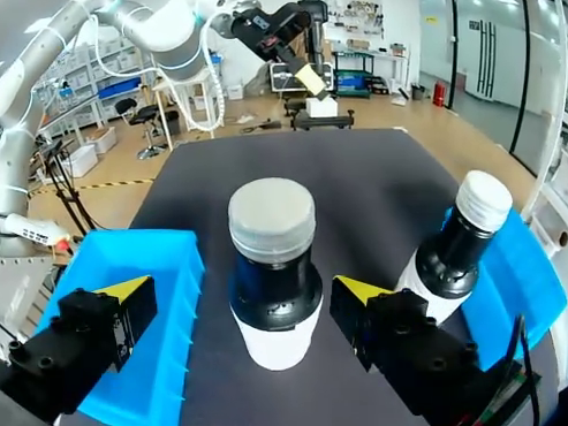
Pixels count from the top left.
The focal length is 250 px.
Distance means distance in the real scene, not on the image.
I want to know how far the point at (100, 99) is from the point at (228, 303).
~4.79 meters

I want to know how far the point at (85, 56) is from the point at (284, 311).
~5.14 meters

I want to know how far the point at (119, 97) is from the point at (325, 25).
~3.91 meters

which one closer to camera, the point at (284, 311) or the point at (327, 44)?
The point at (284, 311)

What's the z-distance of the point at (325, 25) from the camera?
~3.29 meters

